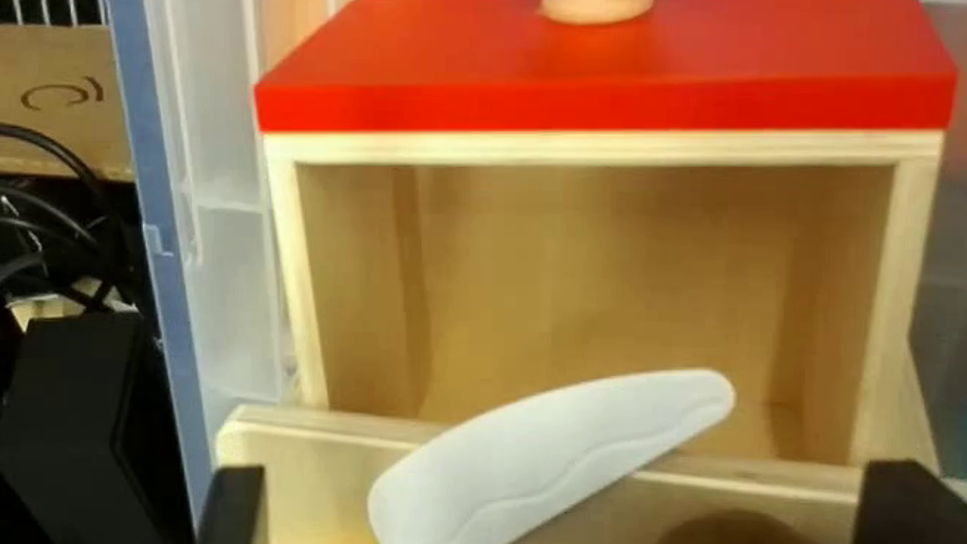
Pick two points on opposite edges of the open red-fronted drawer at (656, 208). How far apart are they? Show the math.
True span ≈ 11.4 cm
Endpoints: (274, 208), (929, 208)
Span in the image = 929 - 274 = 655 px
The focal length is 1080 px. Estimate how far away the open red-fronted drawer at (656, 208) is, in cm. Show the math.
Depth = focal length · true span / span in the image = 1080 · 11.4 / 655 = 18.8 cm
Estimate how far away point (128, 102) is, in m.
0.319
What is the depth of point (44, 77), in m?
0.612
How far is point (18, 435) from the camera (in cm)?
48.7
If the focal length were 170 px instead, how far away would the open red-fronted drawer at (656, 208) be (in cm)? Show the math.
Depth = focal length · true span / span in the image = 170 · 11.4 / 655 = 3.0 cm
